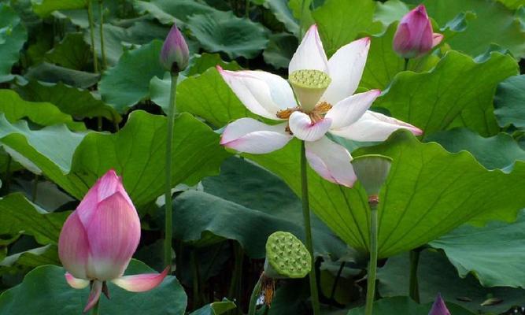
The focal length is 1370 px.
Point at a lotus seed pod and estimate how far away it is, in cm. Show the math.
Position in the image: (286, 257)
Opposite edges: (268, 238), (305, 276)
Apparent size = √((305 − 268)² + (276 − 238)²) = 53 px
Physical size ≈ 5.8 cm
Distance = focal length × physical size ÷ apparent size = 1370 × 5.8 ÷ 53 = 149.9 cm
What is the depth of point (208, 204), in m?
2.04
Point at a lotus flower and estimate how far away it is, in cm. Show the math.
Position in the image: (312, 107)
Opposite edges: (228, 124), (420, 131)
Apparent size = √((420 − 228)² + (131 − 124)²) = 192 px
Physical size ≈ 24.0 cm
Distance = focal length × physical size ÷ apparent size = 1370 × 24.0 ÷ 192 = 171.2 cm
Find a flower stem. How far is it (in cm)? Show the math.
Position in the image: (168, 175)
Opposite edges: (170, 269), (171, 74)
Apparent size = √((171 − 170)² + (269 − 74)²) = 195 px
Physical size ≈ 26.1 cm
Distance = focal length × physical size ÷ apparent size = 1370 × 26.1 ÷ 195 = 183.4 cm
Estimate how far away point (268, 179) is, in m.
2.20
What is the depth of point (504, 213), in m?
1.83
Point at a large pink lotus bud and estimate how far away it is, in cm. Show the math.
Position in the image: (102, 240)
Opposite edges: (97, 300), (102, 177)
Apparent size = √((102 − 97)² + (300 − 177)²) = 123 px
Physical size ≈ 12.3 cm
Distance = focal length × physical size ÷ apparent size = 1370 × 12.3 ÷ 123 = 137.0 cm
